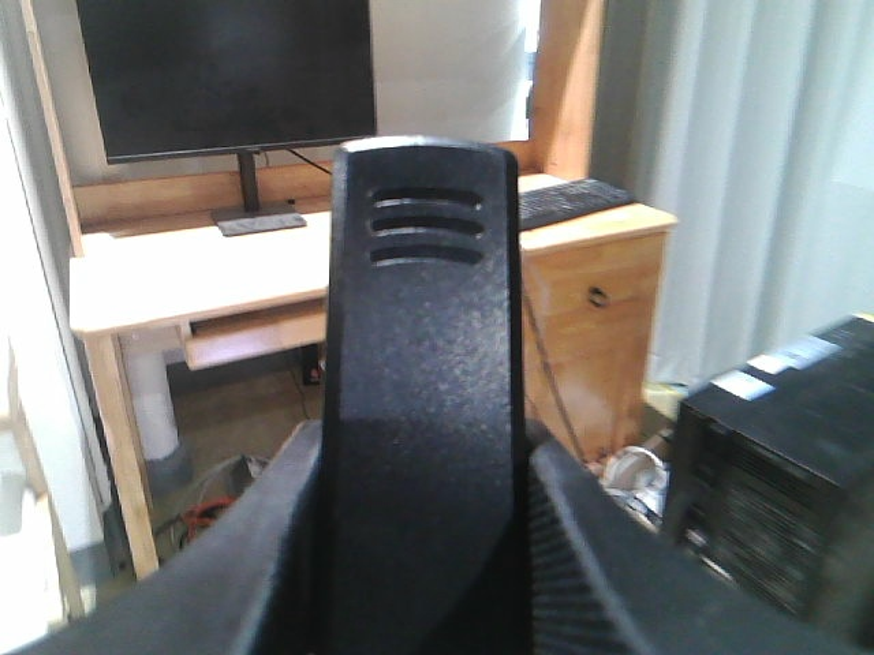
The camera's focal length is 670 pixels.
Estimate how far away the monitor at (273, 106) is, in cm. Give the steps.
Actual size ≈ 51.6 cm
Edge pixels: (96, 106), (374, 106)
Size in the image = 374 − 96 = 278 px
Depth = focal length × actual size / size in the image = 670 × 51.6 / 278 = 124.4 cm
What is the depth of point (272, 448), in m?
1.845
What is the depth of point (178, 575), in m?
0.072
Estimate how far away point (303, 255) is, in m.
1.216
